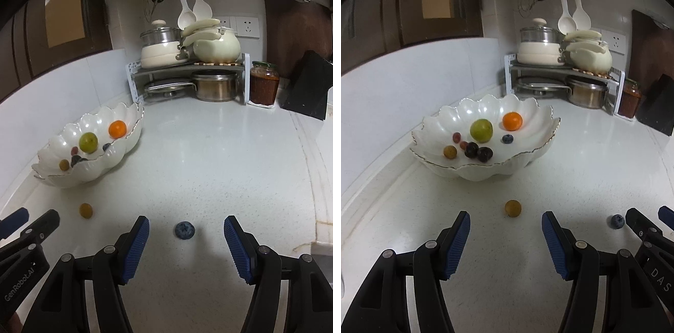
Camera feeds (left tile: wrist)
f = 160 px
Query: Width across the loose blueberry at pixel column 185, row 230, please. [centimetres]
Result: Around 2.3 centimetres across.
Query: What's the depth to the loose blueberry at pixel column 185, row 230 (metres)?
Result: The loose blueberry at pixel column 185, row 230 sits about 0.167 metres away.
